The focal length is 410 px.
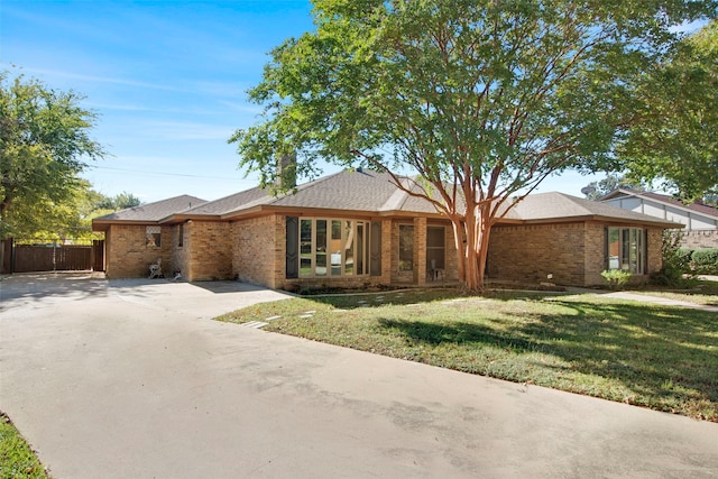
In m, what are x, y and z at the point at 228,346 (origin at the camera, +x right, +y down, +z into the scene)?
(-2.00, 1.63, 6.34)

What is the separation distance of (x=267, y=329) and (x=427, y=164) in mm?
5468

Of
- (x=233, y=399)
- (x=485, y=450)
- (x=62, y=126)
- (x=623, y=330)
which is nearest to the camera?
(x=485, y=450)

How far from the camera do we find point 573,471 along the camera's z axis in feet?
9.53

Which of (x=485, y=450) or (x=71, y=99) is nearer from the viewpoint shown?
(x=485, y=450)

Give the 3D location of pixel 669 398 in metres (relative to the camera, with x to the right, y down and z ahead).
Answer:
(3.15, 1.62, 4.20)

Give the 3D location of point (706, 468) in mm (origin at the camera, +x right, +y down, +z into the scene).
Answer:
(2472, 1630, 2945)

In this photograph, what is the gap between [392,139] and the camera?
11.4 metres

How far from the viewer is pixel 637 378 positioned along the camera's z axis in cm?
481

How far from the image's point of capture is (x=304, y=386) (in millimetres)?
4586

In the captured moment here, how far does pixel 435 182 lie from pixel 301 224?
177 inches

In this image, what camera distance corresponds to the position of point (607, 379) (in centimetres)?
478

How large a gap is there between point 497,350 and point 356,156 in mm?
7085

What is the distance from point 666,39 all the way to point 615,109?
64.1 inches

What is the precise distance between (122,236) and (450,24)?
17.2 metres

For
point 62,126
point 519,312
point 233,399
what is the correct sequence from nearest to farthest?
point 233,399 < point 519,312 < point 62,126

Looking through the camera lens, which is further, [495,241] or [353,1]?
[495,241]

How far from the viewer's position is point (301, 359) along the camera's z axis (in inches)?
221

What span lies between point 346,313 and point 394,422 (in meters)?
5.19

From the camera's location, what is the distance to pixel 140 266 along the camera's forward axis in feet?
64.5

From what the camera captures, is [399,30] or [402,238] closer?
[399,30]

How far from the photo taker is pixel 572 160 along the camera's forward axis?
37.6 ft

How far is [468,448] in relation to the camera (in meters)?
3.24
